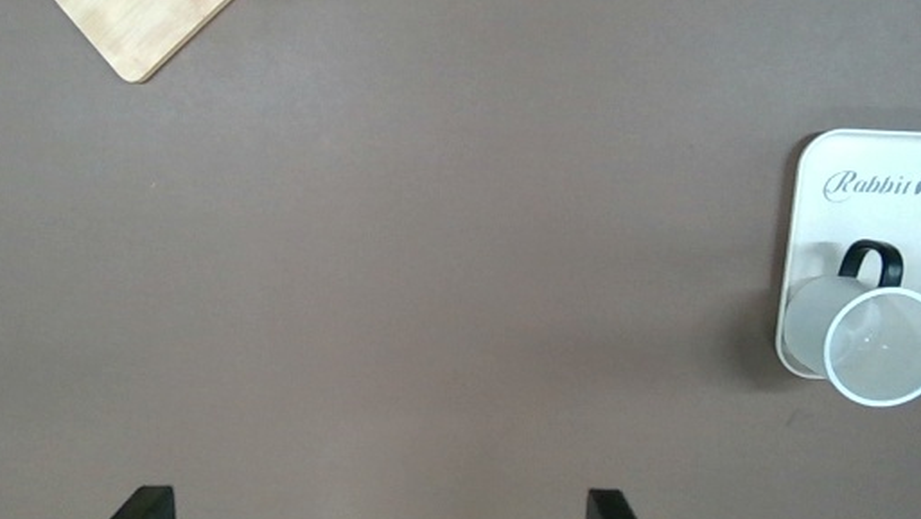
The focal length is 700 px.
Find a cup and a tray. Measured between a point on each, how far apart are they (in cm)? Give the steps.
Cup: at (875, 342), depth ≈ 59.9 cm
Tray: at (911, 189), depth ≈ 60.1 cm
Offset across the image ≈ 13.7 cm
Depth offset = 60.1 − 59.9 = 0.2 cm
Straight-line distance = √(offset across the image² + depth offset²) = √(13.7² + 0.2²) = 13.7 cm
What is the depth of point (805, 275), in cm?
61.7
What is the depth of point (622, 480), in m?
0.657
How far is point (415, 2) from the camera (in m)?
0.600
